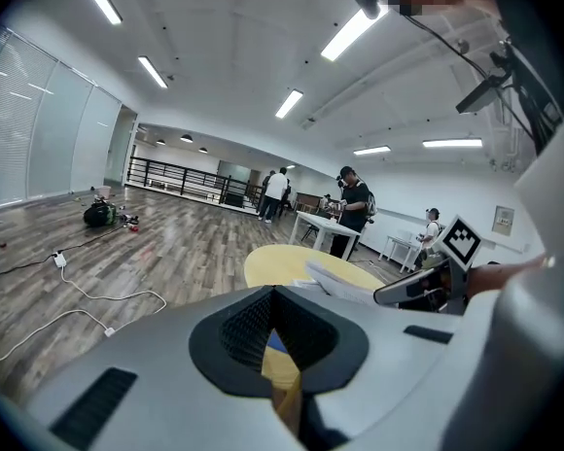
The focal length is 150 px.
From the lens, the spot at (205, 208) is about 367 cm away.
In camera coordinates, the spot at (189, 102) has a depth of 305 cm.
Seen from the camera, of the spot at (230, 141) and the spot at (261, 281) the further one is the spot at (230, 141).
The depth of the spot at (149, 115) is 277 cm.
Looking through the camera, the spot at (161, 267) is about 112 cm away.
